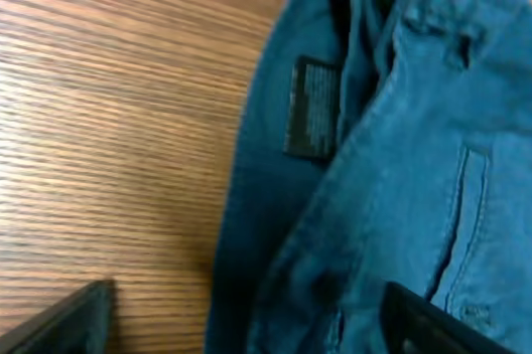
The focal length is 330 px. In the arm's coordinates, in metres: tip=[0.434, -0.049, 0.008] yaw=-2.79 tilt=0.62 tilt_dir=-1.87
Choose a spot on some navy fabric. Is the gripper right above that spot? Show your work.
Navy fabric: pixel (431, 211)
Going straight down, the gripper lands at: (222, 280)
Gap right in the picture ≈ 0.091 m
Gap up in the picture ≈ 0.023 m
Picture right, in the arm's axes = (cos(yaw), sin(yaw)) = (cos(-2.79), sin(-2.79)) = (-0.939, -0.344)
Picture up, in the arm's axes = (-sin(yaw), cos(yaw)) = (0.344, -0.939)
Move = gap right · picture right + gap up · picture up = 0.091 · (-0.939, -0.344) + 0.023 · (0.344, -0.939) = (-0.078, -0.053) m
New position = tip + move = (0.434, -0.049) + (-0.078, -0.053) = (0.356, -0.102) m
Distance to move = √((-0.078)² + (-0.053)²) = 0.094 m
Lined up (within 0.02 m)? 0.094 ≥ 0.02, so no
